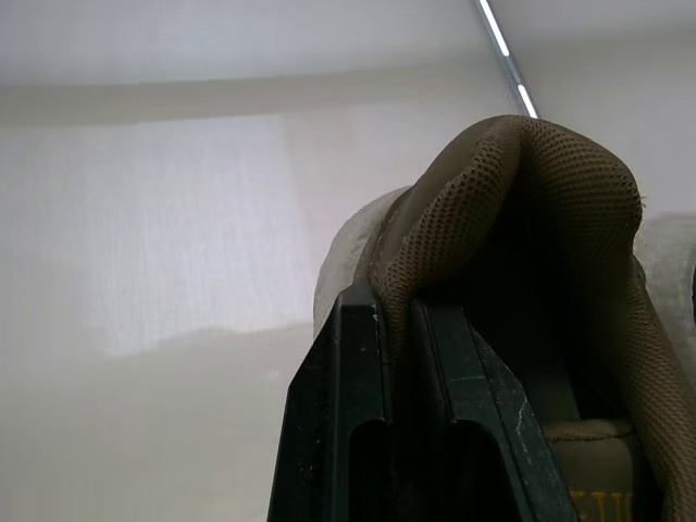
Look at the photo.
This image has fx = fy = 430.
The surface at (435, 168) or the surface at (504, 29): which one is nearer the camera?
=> surface at (435, 168)
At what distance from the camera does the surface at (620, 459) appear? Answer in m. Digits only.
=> 0.084
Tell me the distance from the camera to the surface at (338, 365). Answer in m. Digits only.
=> 0.069
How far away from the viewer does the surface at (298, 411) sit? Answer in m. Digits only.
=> 0.064
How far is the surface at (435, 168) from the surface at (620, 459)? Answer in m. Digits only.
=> 0.069
